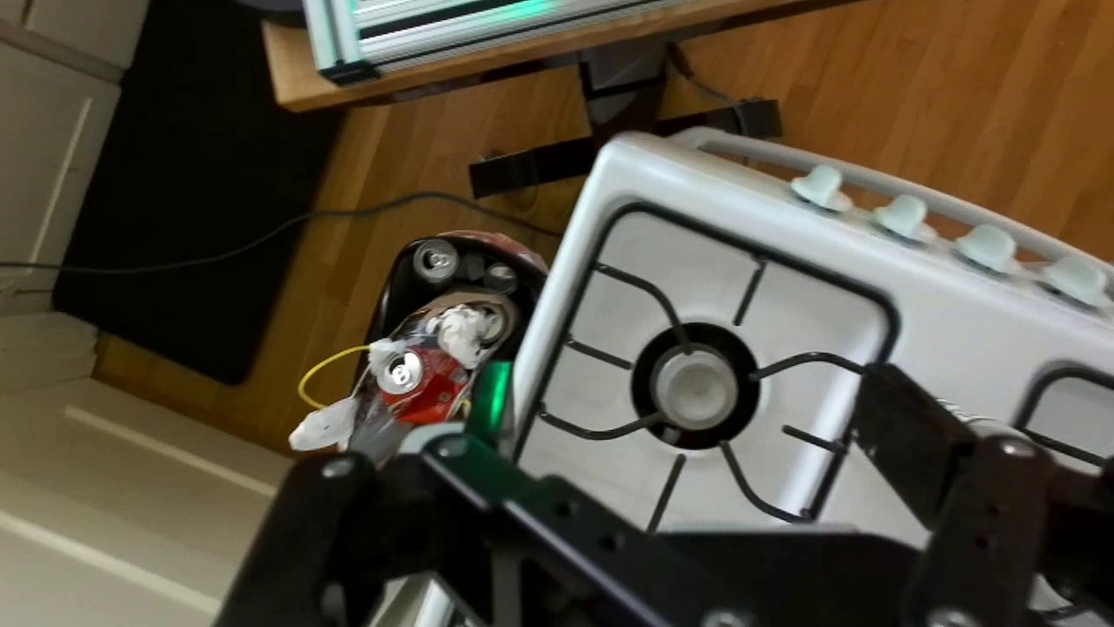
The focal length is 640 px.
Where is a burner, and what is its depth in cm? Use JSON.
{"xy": [694, 386], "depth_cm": 48.6}
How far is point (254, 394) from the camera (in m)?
1.526
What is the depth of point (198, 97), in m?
1.474
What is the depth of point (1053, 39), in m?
1.307
